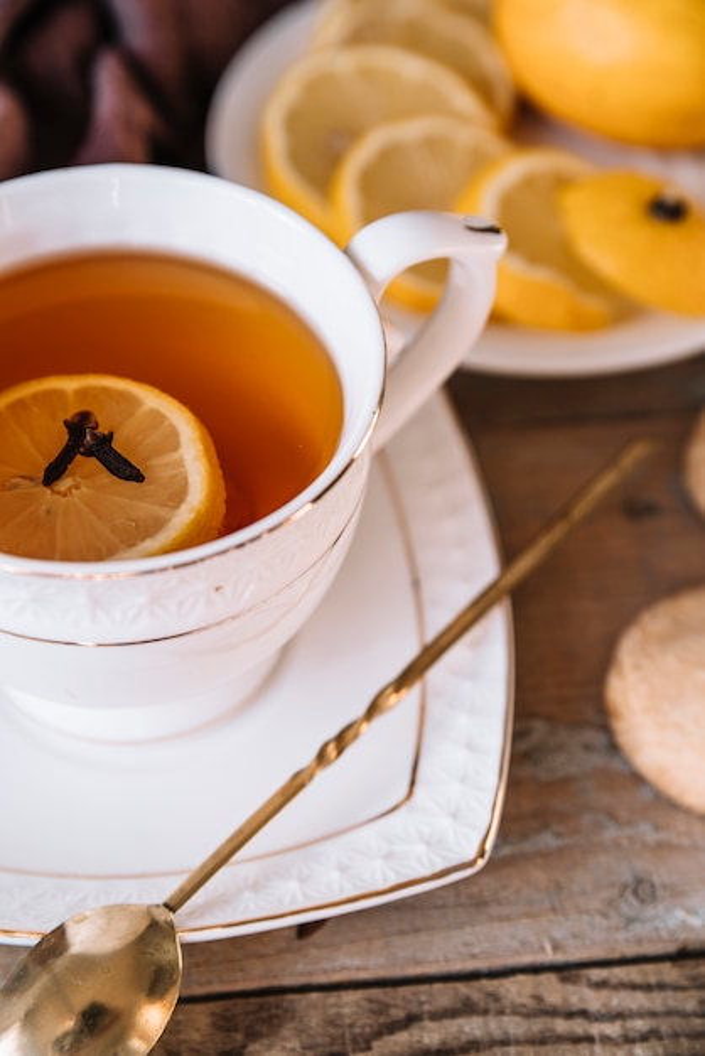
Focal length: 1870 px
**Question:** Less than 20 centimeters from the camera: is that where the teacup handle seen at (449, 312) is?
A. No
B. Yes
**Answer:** A

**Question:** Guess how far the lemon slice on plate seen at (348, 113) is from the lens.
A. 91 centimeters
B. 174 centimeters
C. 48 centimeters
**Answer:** C

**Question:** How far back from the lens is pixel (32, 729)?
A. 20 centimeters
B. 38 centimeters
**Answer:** B

